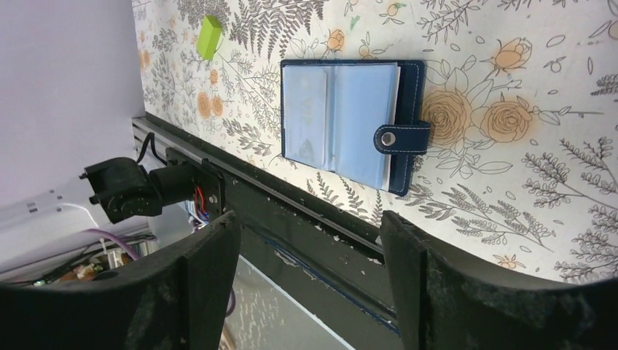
How far back from the lens is the spot at (183, 158)? (Unit: cm)
It's 53.9 cm away.
I want to know how far the spot at (139, 106) is from the camera. (Unit: cm)
I'd estimate 72.9 cm.
what is distance of the spot at (361, 100) to the camera
(Unit: cm)
Close to 25.1 cm.
In three-dimensional space, how far apart are the spot at (139, 106) and the spot at (197, 130)? (Unit: cm)
About 32.8 cm apart.
